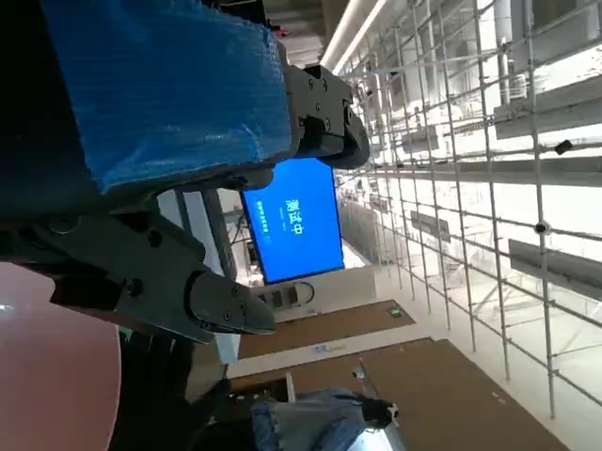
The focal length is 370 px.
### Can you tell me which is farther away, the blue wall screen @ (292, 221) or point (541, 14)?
Point (541, 14)

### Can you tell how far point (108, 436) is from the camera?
28.8 cm

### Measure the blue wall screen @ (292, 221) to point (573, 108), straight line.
228.3 cm

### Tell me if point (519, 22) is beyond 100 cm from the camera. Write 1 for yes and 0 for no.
1

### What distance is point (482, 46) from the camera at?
317.3 cm

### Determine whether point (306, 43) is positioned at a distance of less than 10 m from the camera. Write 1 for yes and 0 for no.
1

